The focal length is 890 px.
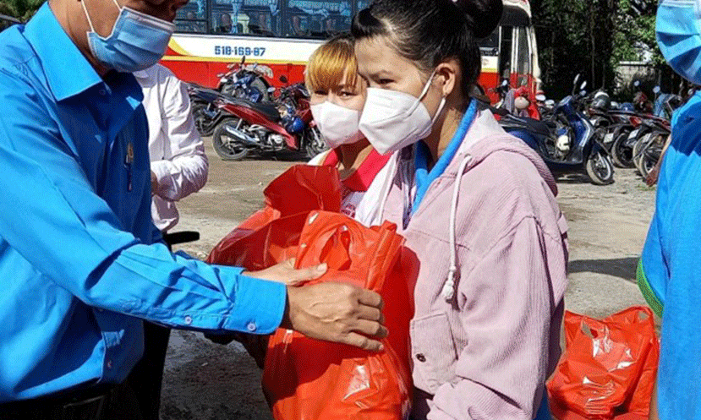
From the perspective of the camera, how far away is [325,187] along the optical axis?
7.18 feet

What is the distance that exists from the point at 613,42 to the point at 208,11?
10.3m

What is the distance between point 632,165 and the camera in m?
12.4

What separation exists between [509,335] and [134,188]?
2.94 ft

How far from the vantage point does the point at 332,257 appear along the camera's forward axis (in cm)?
175

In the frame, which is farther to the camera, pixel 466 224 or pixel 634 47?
pixel 634 47

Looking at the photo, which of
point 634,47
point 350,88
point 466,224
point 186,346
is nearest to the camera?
point 466,224

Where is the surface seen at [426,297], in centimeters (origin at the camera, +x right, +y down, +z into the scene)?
(15, 17, 170)

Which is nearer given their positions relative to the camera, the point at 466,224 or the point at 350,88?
the point at 466,224

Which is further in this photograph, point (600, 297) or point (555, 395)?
point (600, 297)

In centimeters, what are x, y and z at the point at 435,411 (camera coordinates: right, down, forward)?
(15, 36, 158)

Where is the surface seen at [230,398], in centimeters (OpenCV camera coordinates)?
(-55, 88, 427)

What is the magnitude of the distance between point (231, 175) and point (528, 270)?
9.81 metres

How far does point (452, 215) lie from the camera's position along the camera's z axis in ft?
5.42

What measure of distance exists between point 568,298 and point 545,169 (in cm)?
419

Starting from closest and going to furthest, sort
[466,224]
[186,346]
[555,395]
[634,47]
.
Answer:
[466,224] < [555,395] < [186,346] < [634,47]

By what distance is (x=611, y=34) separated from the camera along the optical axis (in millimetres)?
21317

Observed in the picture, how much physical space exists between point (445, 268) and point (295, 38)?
15291 mm

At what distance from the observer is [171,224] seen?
341 cm

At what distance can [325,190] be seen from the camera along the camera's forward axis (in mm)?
2190

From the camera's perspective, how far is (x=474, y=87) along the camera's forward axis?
6.40ft

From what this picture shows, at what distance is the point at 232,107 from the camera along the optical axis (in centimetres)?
1217

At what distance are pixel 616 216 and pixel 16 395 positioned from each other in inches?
317
